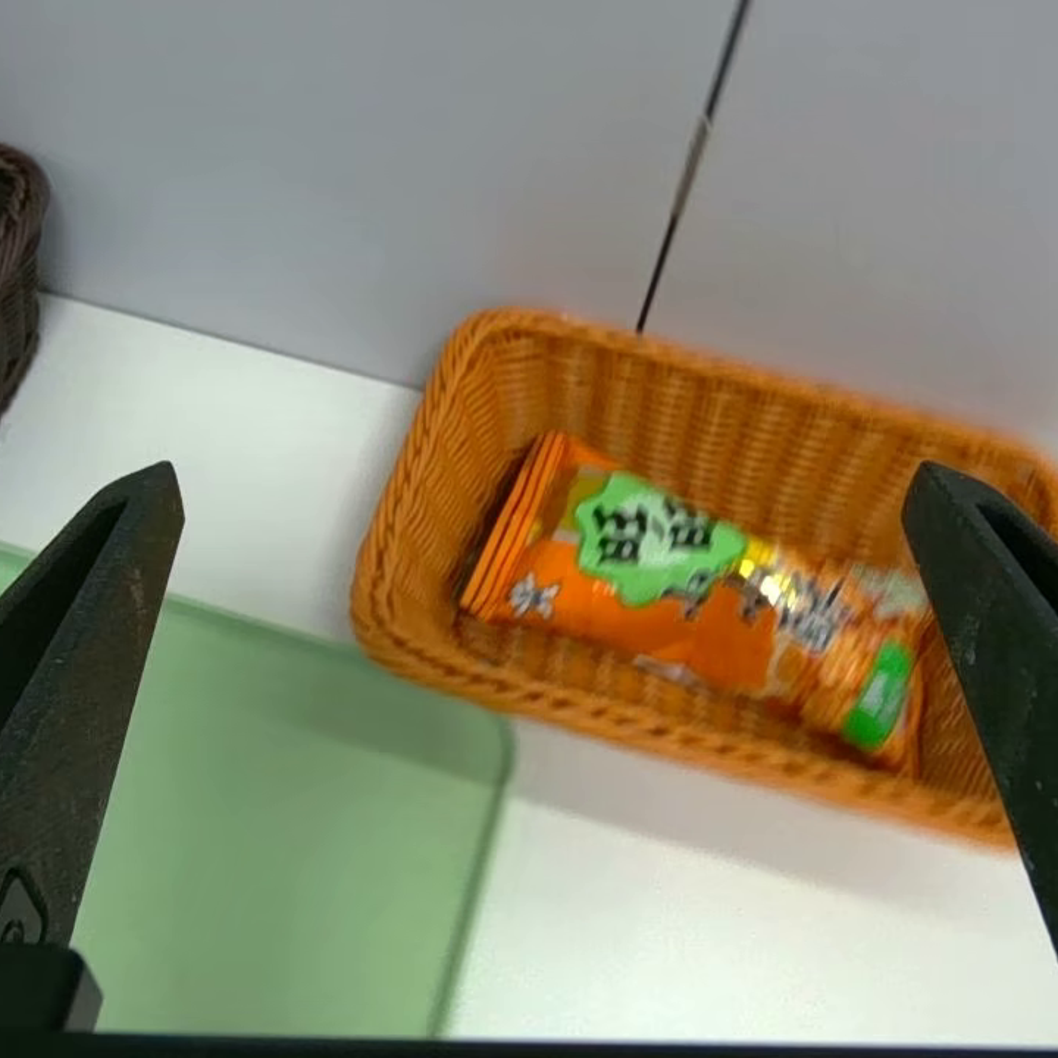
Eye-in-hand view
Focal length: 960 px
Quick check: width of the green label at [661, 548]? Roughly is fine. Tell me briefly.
The width of the green label at [661, 548] is 68 mm.

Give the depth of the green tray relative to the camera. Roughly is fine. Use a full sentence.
Relative to the camera, the green tray sits at a depth of 430 mm.

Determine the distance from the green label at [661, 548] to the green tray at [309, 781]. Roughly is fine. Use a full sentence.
The 3D distance between the green label at [661, 548] and the green tray at [309, 781] comes to 188 mm.

